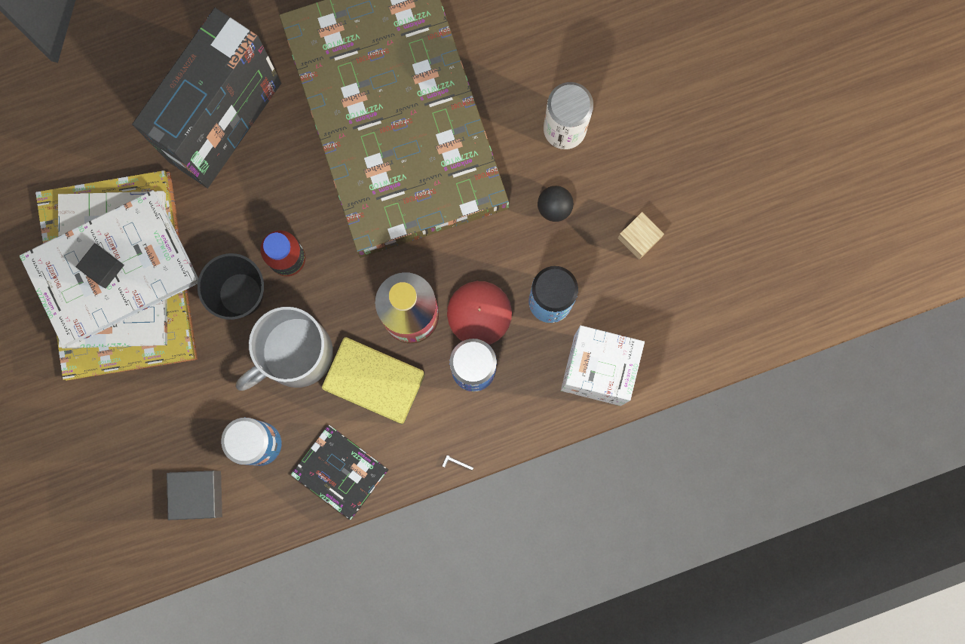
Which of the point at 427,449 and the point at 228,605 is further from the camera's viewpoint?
the point at 228,605

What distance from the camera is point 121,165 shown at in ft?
6.627

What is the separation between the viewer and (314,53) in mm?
1979

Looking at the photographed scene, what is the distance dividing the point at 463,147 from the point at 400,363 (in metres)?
0.270

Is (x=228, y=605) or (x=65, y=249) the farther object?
(x=228, y=605)

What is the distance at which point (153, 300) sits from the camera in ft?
6.356

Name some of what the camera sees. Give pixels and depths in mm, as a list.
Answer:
- cup [231, 286]: 2001 mm
- box [394, 118]: 1971 mm

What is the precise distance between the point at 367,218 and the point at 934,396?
1.331 m

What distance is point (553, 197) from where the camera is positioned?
1972mm

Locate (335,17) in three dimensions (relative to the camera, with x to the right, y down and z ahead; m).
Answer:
(-0.178, -0.367, 1.983)

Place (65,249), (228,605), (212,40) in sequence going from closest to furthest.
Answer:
1. (212,40)
2. (65,249)
3. (228,605)

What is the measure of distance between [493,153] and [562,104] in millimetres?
158

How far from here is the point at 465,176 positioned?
1.964 m

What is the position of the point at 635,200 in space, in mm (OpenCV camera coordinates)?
(187, -148, 2016)

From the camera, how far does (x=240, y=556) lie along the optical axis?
6.473ft

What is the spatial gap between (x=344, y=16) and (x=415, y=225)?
0.882ft

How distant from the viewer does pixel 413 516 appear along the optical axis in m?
2.857

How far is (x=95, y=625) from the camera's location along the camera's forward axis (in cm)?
283.8
